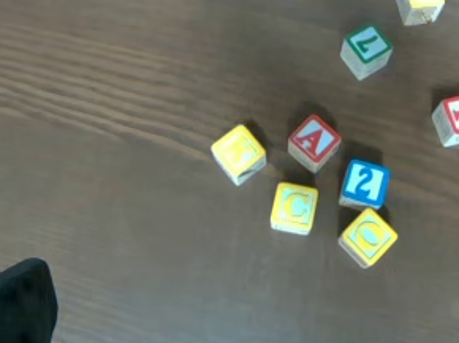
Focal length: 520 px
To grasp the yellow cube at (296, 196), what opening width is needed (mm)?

28 mm

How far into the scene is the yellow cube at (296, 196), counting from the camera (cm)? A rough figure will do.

37 cm

